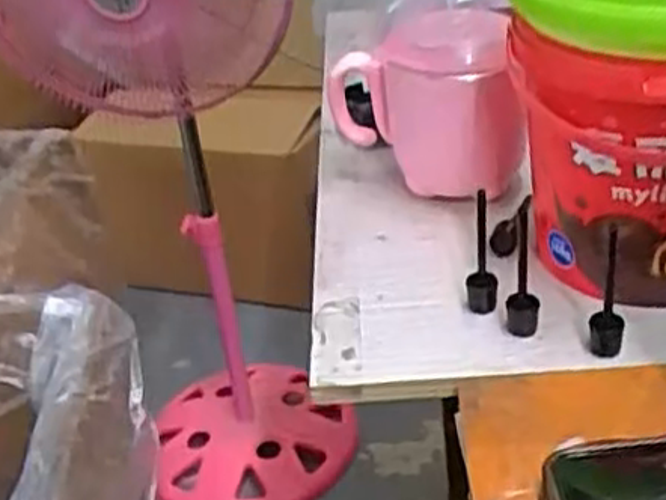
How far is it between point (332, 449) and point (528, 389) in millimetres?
986

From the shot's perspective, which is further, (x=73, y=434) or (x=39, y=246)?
(x=39, y=246)

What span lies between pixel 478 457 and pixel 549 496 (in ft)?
0.139

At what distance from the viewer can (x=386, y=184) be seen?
1.873ft

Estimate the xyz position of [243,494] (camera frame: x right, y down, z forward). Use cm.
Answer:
(-12.0, 32.9, 133.1)

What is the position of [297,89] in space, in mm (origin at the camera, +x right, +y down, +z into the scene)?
(-62, -280, 1697)

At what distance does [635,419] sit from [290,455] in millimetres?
1013

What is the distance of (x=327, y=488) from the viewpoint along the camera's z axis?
1334 mm

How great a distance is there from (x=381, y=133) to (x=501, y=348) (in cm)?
17.9

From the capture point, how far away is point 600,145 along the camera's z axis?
411mm

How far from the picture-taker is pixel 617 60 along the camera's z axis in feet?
1.250

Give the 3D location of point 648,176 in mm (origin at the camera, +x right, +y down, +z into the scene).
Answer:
(134, -31, 410)

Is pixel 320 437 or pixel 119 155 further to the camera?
pixel 119 155

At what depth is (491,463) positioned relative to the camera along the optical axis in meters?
0.380

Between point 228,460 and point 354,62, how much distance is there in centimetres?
93.0

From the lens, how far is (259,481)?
1.351 metres

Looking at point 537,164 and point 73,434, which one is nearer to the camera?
point 537,164

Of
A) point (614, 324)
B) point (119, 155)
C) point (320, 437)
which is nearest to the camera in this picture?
point (614, 324)

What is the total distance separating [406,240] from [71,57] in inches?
26.87

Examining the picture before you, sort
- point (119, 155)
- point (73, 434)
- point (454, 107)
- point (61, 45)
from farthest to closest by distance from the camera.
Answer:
point (119, 155) > point (61, 45) > point (73, 434) > point (454, 107)

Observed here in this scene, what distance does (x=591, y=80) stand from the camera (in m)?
0.392

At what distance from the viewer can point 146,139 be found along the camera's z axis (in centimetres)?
153.7

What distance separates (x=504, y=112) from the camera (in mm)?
508
